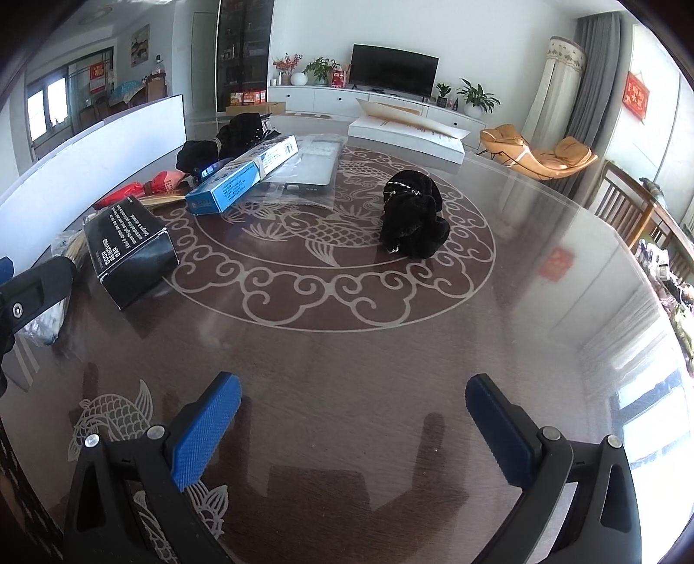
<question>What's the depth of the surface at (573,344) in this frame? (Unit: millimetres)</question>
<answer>It's 161 mm away.</answer>
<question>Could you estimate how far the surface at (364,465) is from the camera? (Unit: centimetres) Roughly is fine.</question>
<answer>10 cm.</answer>
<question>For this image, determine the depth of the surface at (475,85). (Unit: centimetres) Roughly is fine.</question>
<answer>It's 182 cm away.</answer>
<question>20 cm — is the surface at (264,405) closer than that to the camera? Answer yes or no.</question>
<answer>yes</answer>
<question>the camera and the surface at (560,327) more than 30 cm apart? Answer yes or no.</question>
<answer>no</answer>
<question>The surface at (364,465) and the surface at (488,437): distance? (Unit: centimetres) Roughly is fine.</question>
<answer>Around 5 cm.</answer>
